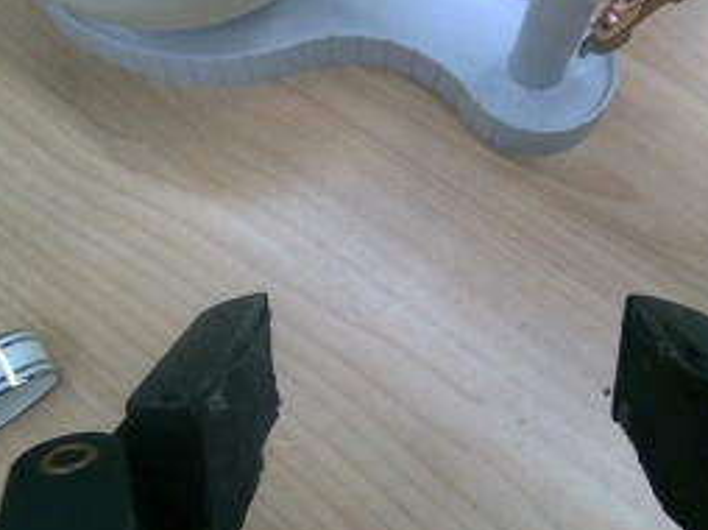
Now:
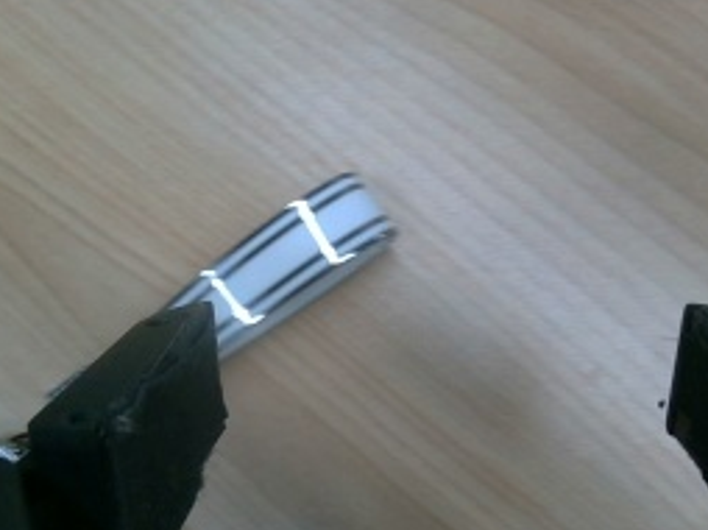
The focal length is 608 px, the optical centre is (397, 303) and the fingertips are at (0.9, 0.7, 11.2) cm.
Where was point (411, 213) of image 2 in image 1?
[84, 354]
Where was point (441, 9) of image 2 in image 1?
[120, 202]
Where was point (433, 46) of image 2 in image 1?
[112, 229]
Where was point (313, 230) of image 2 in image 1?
[1, 359]
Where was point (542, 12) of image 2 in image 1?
[196, 201]
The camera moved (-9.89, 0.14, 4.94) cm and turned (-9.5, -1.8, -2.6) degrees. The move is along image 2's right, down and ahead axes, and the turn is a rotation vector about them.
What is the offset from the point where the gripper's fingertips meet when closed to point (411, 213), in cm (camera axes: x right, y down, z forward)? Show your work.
Same point in image 1: (84, 354)
Lens distortion: small
With the camera's turn undone = (84, 354) rotated by (9.5, 1.8, 2.6) degrees = (108, 239)
Shift in x = 108 − 411 = -303 px
Pixels from centre = 108 − 397 = -289 px
Depth = (focal length × move right − pixels from centre × move ahead) ÷ shift = (608 × (-9.89) − (-289) × 4.94) ÷ (-303) = (-6013.12 − (-1427.66)) ÷ (-303) = -4585.46 ÷ (-303) = 15.1 cm
Right of the camera = (x − centre x) × depth ÷ focal length = (411 − 397) × 15.1 ÷ 608 = 0.3 cm
Down from the camera = (y − centre y) × depth ÷ focal length = (213 − 303) × 15.1 ÷ 608 = -2.2 cm
From the fingertips = (right, down, depth) − fingertips = (0.3, -2.2, 15.1) − (0.9, 0.7, 11.2) = (-0.6, -2.9, 3.9) cm
If I closed now, would that point be between the fingertips? no
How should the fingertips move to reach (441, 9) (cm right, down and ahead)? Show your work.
Same point in image 1: (120, 202)
Lens distortion: small
With the camera's turn undone = (120, 202) rotated by (9.5, 1.8, 2.6) degrees = (138, 84)
Shift in x = 138 − 441 = -303 px
Pixels from centre = 138 − 397 = -259 px
Depth = (focal length × move right − pixels from centre × move ahead) ÷ shift = (608 × (-9.89) − (-259) × 4.94) ÷ (-303) = (-6013.12 − (-1279.46)) ÷ (-303) = -4733.66 ÷ (-303) = 15.6 cm
Right of the camera = (x − centre x) × depth ÷ focal length = (441 − 397) × 15.6 ÷ 608 = 1.1 cm
Down from the camera = (y − centre y) × depth ÷ focal length = (9 − 303) × 15.6 ÷ 608 = -7.5 cm
From the fingertips = (right, down, depth) − fingertips = (1.1, -7.5, 15.6) − (0.9, 0.7, 11.2) = (0.2, -8.2, 4.4) cm
If I closed now, would that point be between the fingertips? no
